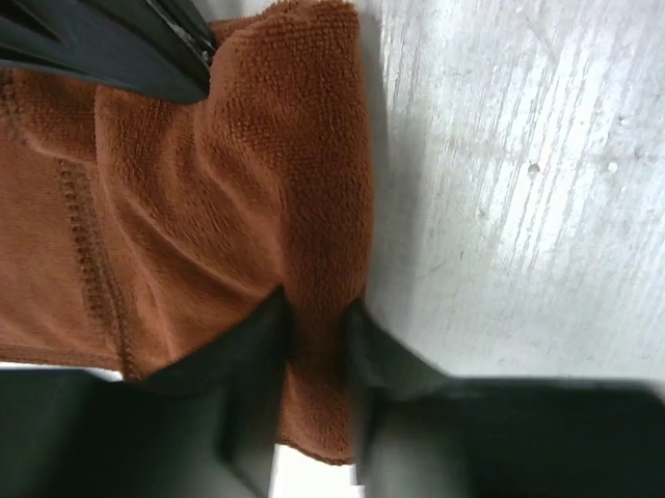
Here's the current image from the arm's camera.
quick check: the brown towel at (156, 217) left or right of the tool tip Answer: left
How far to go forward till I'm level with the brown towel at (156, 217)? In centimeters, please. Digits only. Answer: 1.3
